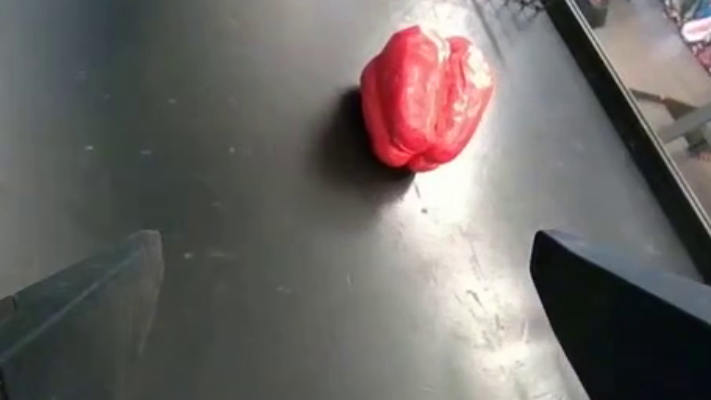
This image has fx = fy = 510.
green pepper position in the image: Not found
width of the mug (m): Mug not visible
